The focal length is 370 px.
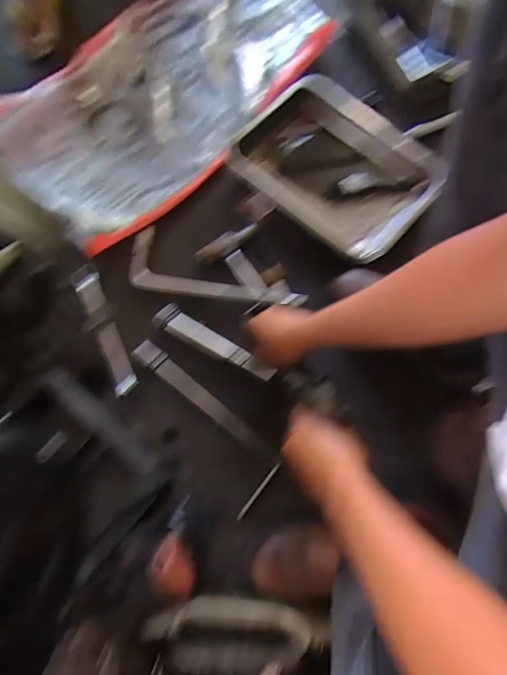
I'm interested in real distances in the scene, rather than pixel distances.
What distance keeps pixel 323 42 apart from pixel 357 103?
17.2 cm

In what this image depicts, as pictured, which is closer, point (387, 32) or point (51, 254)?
point (51, 254)

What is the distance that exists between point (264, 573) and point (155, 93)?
38.41 inches

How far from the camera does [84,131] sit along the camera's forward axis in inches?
31.56

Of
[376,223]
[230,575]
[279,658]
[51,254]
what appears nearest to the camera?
[51,254]

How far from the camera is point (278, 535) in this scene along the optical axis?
0.555 metres

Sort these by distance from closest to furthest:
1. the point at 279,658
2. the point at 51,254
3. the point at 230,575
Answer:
the point at 51,254
the point at 279,658
the point at 230,575

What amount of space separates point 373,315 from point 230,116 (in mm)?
623

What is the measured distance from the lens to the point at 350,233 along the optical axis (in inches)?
27.86

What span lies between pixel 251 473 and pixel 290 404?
0.125 metres

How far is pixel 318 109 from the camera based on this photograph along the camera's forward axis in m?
0.743

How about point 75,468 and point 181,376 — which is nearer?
point 75,468

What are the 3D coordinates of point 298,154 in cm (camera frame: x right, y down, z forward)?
(9.2, -37.4, 76.3)

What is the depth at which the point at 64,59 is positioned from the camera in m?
0.945

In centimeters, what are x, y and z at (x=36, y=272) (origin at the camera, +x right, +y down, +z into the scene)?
(-17.8, -5.3, 30.8)

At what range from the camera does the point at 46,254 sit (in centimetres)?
31.6

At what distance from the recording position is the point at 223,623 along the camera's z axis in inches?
19.66

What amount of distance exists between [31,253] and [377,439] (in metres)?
0.546

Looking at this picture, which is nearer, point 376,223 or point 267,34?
point 376,223

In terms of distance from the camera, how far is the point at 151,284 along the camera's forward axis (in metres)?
0.670

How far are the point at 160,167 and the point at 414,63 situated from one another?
1.883ft

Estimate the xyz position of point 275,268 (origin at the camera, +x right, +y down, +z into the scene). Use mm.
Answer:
(40, -125, 671)

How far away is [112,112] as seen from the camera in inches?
32.18
